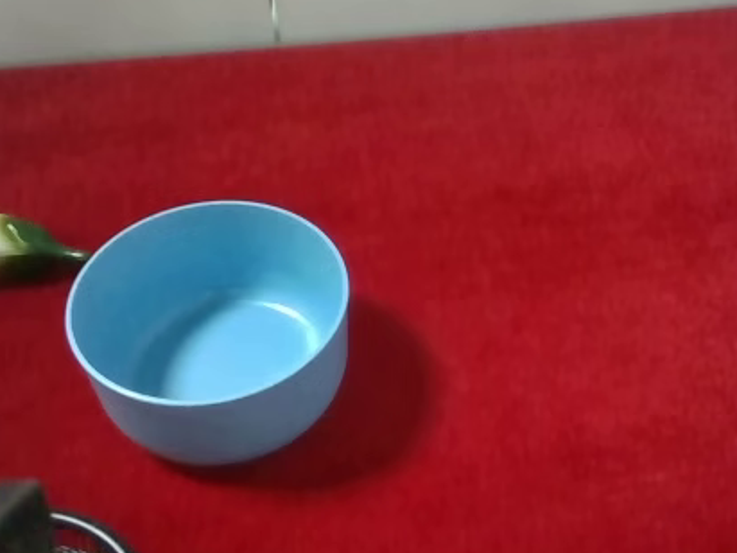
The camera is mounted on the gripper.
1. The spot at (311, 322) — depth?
48.1 cm
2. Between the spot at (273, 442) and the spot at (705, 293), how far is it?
21.3 cm
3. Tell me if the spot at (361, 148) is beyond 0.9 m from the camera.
no
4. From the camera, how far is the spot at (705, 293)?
50.1 cm
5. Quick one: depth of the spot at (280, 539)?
41.8 cm
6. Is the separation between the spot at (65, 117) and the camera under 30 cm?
no
